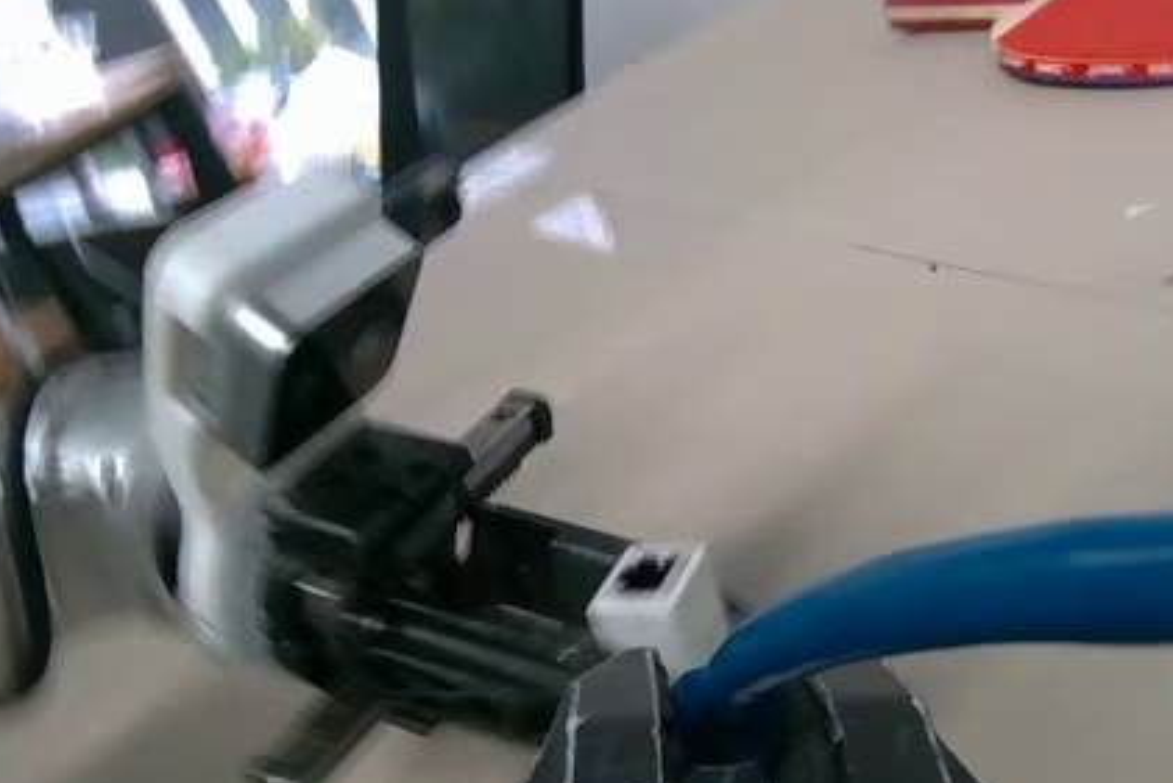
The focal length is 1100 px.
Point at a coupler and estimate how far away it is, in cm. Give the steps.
Location: (653, 600)
Endpoints: (586, 610), (728, 610)
Apparent size = 728 - 586 = 142 px
Actual size: about 2.8 cm
Distance from the camera = focal length * actual size / apparent size = 1100 * 2.8 / 142 = 21.7 cm
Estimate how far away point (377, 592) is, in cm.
23.2
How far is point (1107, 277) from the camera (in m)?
0.318
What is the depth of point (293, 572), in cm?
23.6
